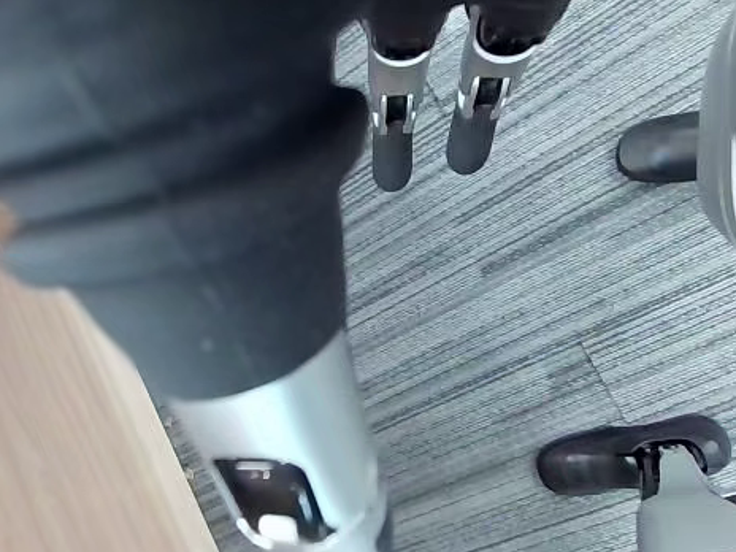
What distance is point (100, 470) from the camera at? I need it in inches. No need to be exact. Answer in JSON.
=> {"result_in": 26}
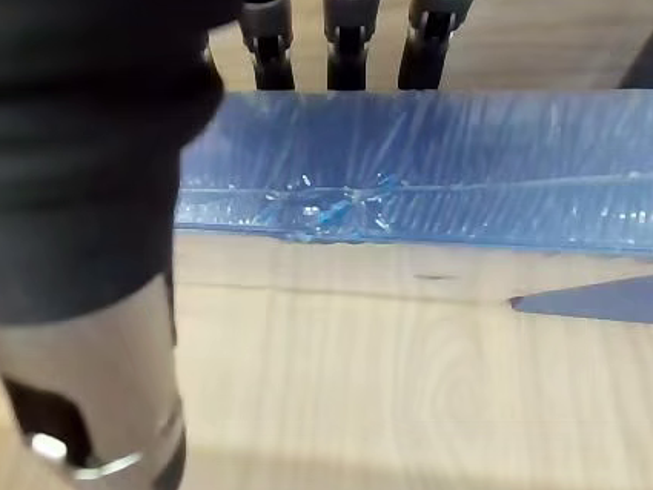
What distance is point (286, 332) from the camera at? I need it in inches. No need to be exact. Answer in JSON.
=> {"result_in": 13}
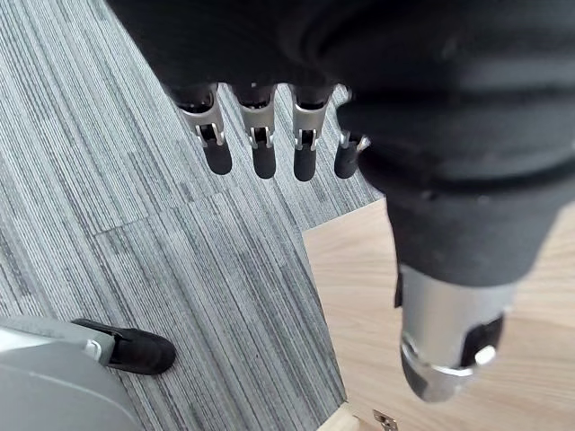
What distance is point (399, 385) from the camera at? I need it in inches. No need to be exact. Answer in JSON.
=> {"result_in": 18}
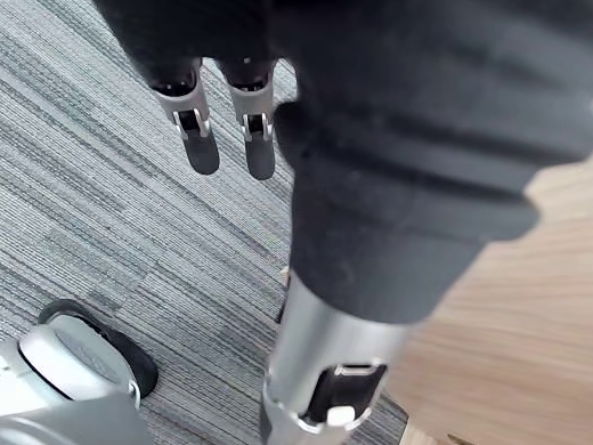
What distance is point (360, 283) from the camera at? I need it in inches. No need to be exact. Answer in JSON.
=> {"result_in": 2}
